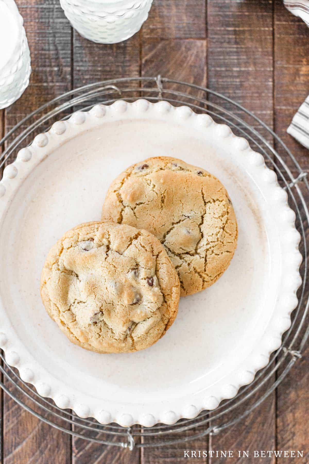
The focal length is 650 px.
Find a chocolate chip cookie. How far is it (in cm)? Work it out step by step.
Pixel: (110, 287)
Opposite edges: (48, 254), (173, 320)
Size in the image = √((173 − 48)² + (320 − 254)²) = 141 px
Physical size ≈ 10.0 cm
Distance from the camera = focal length × physical size ÷ size in the image = 650 × 10.0 ÷ 141 = 46.1 cm
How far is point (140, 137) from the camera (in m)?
0.507
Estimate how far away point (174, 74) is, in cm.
52.9
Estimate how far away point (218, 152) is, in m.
0.508
